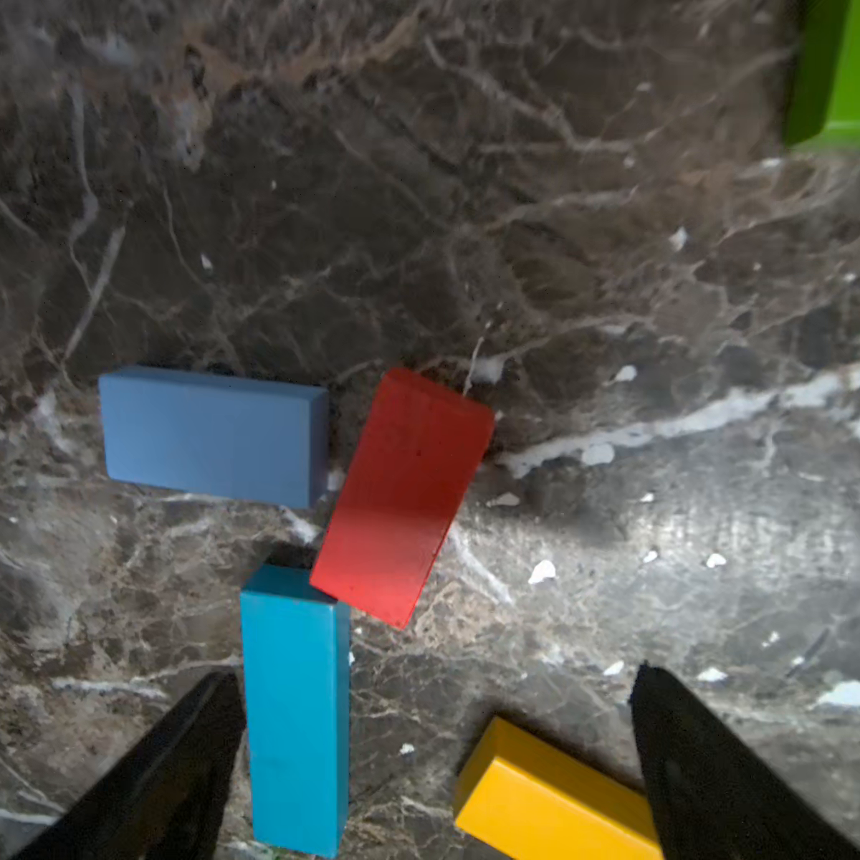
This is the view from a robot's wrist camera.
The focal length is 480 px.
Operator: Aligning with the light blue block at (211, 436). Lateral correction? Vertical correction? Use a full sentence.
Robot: For a straight-on approach to the light blue block at (211, 436), shift the end effector 2.3 in to the left and 1.0 in up.
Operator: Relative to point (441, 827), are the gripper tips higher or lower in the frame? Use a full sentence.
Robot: The gripper tips are higher in the frame.
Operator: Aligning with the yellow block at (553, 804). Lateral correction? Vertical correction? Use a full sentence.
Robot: For a straight-on approach to the yellow block at (553, 804), shift the end effector 1.4 in to the right and 2.7 in down.
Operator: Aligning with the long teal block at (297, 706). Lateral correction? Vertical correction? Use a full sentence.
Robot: For a straight-on approach to the long teal block at (297, 706), shift the end effector 1.6 in to the left and 2.0 in down.
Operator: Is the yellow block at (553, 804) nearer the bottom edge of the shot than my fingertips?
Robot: Yes.
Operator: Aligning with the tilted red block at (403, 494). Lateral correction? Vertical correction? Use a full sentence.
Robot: For a straight-on approach to the tilted red block at (403, 494), shift the end effector 0.3 in to the left and 0.6 in up.
